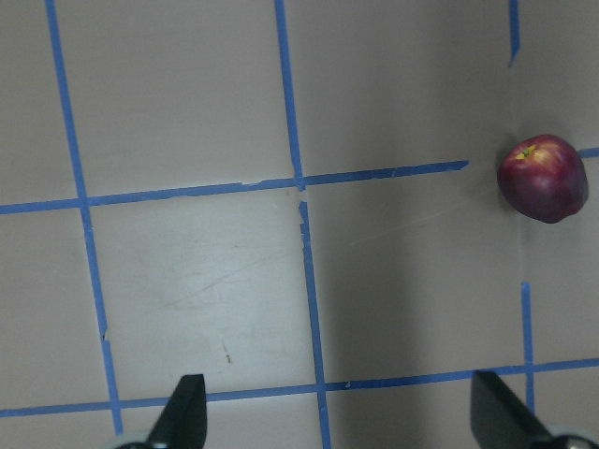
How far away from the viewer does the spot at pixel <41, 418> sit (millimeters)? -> About 506 mm
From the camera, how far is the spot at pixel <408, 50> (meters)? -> About 0.457 m
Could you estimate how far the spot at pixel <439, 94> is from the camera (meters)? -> About 0.462 m
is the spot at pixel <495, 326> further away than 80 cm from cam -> No
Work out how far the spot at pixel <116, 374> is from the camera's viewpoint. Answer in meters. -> About 0.500 m
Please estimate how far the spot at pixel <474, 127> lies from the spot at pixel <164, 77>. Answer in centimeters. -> About 33.5 cm
